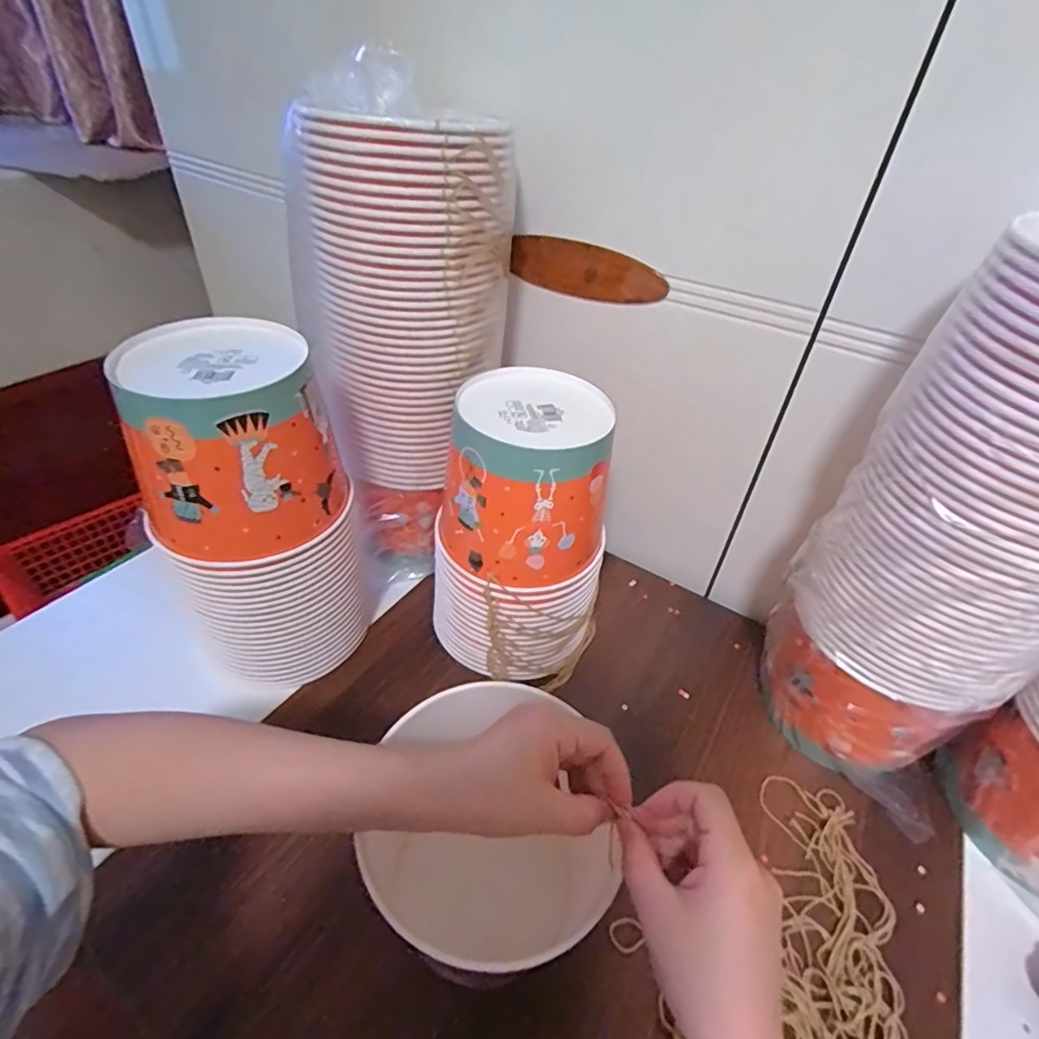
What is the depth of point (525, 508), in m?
0.45
